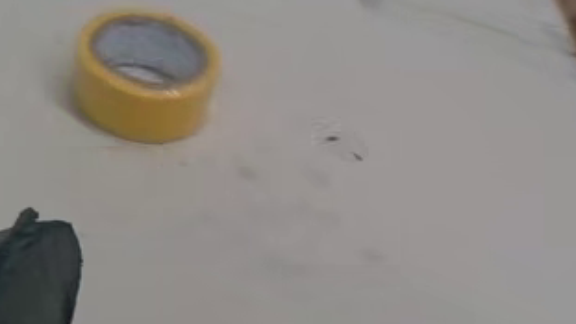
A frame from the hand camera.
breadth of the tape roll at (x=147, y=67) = 44 millimeters
